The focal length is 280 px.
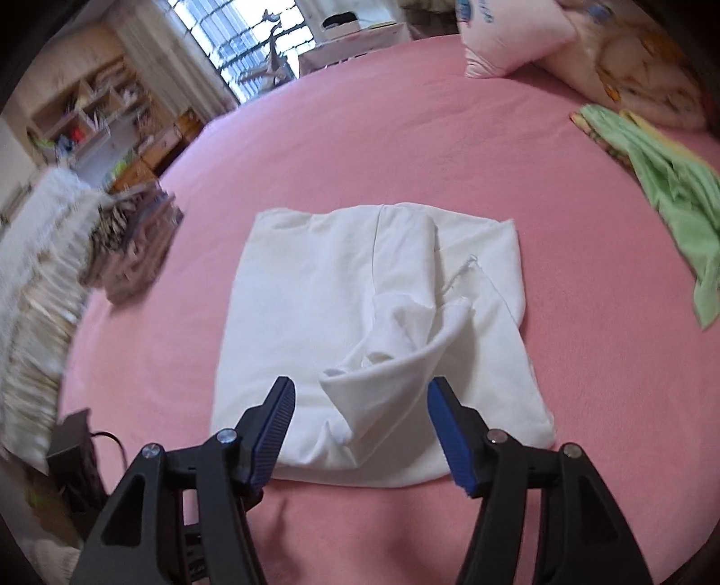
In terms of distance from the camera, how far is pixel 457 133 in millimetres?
325

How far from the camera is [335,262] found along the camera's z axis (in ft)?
0.814

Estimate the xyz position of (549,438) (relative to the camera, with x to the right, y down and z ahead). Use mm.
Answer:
(111, 76, 121)

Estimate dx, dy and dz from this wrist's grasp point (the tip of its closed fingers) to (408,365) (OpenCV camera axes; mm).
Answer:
(22, -9, 4)

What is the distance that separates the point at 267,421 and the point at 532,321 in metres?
0.185

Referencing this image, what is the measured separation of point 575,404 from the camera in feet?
0.448

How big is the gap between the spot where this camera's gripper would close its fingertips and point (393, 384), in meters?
0.015

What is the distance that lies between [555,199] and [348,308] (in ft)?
0.808

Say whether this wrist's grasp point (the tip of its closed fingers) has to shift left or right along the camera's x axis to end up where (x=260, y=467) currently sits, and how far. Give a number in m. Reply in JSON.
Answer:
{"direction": "left", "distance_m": 0.031}

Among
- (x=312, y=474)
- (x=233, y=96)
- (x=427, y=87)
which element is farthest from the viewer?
(x=233, y=96)

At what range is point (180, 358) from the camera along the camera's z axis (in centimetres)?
28.5

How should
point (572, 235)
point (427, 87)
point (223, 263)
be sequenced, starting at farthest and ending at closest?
1. point (427, 87)
2. point (223, 263)
3. point (572, 235)

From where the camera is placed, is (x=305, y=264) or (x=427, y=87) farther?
(x=427, y=87)

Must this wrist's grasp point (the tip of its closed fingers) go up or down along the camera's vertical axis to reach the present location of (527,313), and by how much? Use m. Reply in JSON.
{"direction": "up", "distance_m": 0.034}

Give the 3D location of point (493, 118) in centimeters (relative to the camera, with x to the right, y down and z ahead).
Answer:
(21.1, -30.7, 32.3)

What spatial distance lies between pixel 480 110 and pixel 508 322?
0.405m

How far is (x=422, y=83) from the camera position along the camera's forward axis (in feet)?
1.511

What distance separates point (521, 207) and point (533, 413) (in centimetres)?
20.3

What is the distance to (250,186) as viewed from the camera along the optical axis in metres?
0.441

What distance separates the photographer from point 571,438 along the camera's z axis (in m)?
0.127

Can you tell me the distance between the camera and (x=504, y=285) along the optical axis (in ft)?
0.610

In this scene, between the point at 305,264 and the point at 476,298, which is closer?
the point at 476,298

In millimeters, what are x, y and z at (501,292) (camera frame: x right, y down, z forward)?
(103, -13, 183)

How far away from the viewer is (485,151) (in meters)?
0.290

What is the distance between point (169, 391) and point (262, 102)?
1206mm

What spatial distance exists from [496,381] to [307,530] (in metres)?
0.173
